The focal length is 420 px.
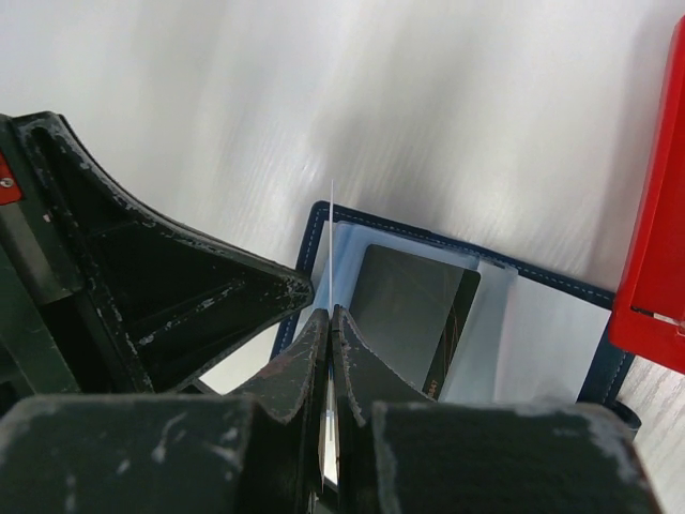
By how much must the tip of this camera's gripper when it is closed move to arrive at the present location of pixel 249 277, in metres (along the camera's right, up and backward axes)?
(-0.034, 0.013, -0.023)

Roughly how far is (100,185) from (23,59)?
340 mm

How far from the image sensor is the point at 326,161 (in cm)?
23.8

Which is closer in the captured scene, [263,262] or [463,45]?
[263,262]

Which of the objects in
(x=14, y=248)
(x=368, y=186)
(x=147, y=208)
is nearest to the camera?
(x=14, y=248)

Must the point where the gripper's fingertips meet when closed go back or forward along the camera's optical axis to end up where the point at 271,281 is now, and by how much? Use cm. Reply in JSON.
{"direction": "forward", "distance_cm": 2.9}

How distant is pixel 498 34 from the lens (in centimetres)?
19.6

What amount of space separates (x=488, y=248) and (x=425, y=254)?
0.030 m

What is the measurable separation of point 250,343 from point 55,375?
15.1cm

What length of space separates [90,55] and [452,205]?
0.301 meters

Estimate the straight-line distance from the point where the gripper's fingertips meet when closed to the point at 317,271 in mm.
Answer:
85

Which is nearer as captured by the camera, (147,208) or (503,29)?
(147,208)

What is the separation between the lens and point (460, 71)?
20.5cm

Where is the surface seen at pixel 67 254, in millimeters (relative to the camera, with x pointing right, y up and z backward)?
(-76, 2, -116)

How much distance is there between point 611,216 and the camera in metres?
0.181

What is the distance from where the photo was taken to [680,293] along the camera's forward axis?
0.138m

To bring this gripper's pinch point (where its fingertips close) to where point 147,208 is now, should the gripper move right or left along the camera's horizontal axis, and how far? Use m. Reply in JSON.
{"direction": "left", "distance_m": 0.066}

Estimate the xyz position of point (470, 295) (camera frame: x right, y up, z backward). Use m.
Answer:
(0.063, -0.017, -0.206)

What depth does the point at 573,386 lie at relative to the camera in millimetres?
190

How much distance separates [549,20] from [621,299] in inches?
5.01

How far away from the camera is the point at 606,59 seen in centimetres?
17.9

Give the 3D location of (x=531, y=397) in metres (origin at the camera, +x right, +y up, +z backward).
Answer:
(0.090, -0.065, -0.198)

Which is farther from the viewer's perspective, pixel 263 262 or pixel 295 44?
pixel 295 44

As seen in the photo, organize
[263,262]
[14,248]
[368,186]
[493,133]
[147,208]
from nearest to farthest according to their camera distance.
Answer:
[14,248] → [147,208] → [263,262] → [493,133] → [368,186]

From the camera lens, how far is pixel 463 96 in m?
0.205

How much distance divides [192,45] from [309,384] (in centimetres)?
27.1

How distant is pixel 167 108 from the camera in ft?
0.942
